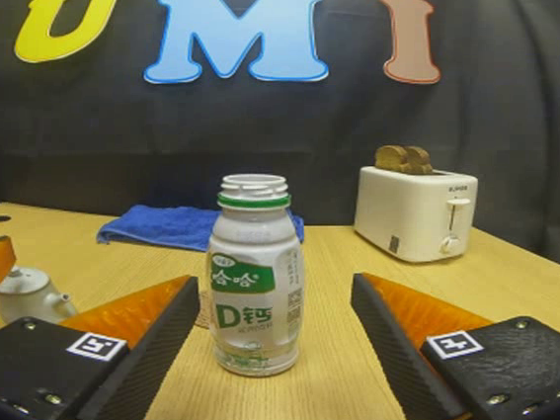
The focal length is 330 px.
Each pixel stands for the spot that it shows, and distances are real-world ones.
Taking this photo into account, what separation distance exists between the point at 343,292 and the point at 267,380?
17.2 centimetres

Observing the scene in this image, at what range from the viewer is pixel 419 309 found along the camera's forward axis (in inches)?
4.40

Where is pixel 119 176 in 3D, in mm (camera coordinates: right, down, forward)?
(-345, -79, 635)

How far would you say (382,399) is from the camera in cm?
17.4

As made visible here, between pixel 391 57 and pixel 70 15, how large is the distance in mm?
765

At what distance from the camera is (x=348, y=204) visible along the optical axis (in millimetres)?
636

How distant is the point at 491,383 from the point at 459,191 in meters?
0.380

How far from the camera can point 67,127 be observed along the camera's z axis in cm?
60.7

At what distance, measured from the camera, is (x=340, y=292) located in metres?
0.349

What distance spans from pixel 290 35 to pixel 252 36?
0.253 feet

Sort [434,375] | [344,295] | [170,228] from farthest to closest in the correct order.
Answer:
1. [170,228]
2. [344,295]
3. [434,375]

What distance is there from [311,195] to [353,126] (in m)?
0.174

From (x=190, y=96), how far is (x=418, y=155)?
43.9 cm

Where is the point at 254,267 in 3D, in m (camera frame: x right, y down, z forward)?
(-0.013, 0.034, 0.170)

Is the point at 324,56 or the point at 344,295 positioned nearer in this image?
the point at 344,295

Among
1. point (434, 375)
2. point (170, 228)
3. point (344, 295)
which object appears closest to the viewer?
point (434, 375)

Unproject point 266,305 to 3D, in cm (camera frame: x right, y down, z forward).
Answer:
(-0.7, 6.2, 17.8)

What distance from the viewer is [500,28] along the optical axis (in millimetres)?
538

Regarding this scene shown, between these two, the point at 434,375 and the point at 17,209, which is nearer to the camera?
the point at 434,375

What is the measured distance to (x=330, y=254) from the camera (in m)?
0.478

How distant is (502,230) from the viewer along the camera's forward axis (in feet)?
2.040

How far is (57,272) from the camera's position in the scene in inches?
13.80
